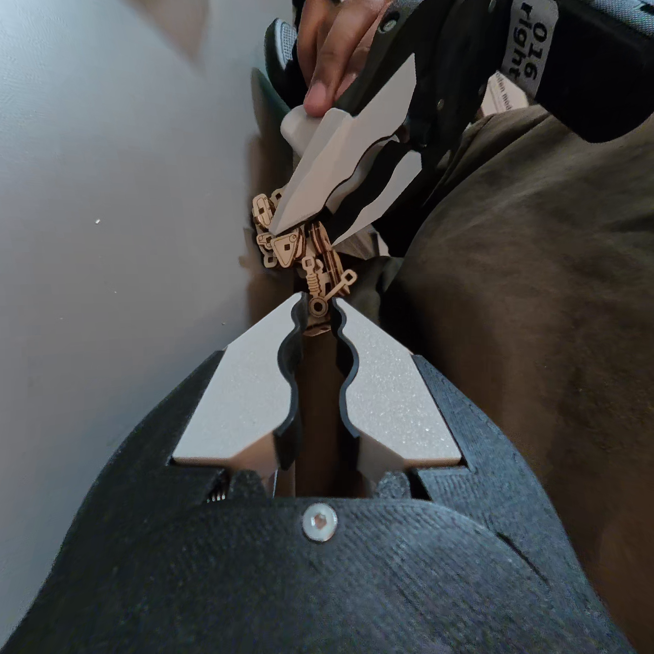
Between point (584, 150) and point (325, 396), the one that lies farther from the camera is point (584, 150).
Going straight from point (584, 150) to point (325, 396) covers 0.271 m.
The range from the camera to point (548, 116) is 0.264 m.
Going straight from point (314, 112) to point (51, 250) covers 0.137 m.
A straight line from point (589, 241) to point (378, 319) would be 0.149 m long.
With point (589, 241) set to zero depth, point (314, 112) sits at -0.039 m.
